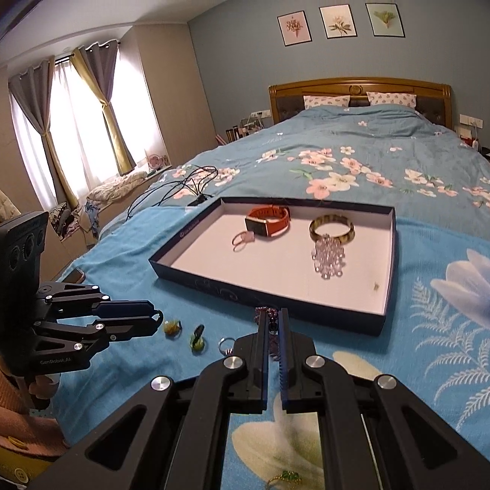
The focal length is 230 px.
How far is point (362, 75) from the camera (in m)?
1.50
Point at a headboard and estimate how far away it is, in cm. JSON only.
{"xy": [434, 103], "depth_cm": 125.0}
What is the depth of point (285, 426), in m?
0.14
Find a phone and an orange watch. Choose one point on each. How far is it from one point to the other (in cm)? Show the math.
Phone: at (76, 276), depth ≈ 35.5 cm
Orange watch: at (258, 223), depth ≈ 32.6 cm
Gap across the image ≈ 39.7 cm
Depth gap = 35.5 - 32.6 = 2.9 cm
Straight-line distance = √(gap across the image² + depth gap²) = √(39.7² + 2.9²) = 39.8 cm
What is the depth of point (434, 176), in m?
0.64
